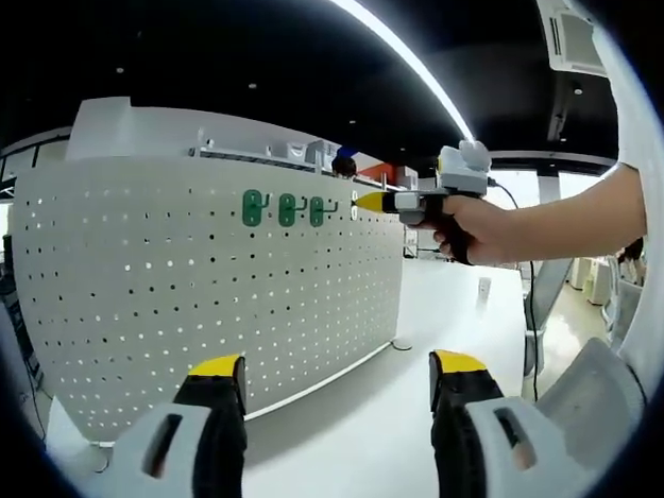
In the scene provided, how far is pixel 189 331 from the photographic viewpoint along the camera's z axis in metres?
0.21

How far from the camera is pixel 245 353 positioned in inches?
10.40

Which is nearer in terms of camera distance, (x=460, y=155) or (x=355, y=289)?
(x=460, y=155)

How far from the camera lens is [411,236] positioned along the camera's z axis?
4733mm

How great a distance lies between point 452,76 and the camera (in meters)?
1.85

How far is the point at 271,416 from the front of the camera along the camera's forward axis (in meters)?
0.28

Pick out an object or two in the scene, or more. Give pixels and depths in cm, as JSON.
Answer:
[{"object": "white pegboard", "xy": [205, 279], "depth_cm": 22.6}]

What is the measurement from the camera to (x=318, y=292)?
0.35 m

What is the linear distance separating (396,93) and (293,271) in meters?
3.09

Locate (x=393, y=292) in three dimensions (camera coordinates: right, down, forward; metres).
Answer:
(0.146, 0.103, 0.513)

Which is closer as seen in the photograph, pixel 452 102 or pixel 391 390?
pixel 391 390

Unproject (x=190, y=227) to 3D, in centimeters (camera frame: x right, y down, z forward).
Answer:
(-15.4, -2.4, 20.9)

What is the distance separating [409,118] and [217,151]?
2.85 metres

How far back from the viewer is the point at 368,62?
5.914 ft

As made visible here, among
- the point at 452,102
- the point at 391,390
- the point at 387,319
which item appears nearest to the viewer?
the point at 391,390

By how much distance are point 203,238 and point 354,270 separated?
263 millimetres

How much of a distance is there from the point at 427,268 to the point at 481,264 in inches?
57.10

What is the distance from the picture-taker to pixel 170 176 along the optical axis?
185 millimetres
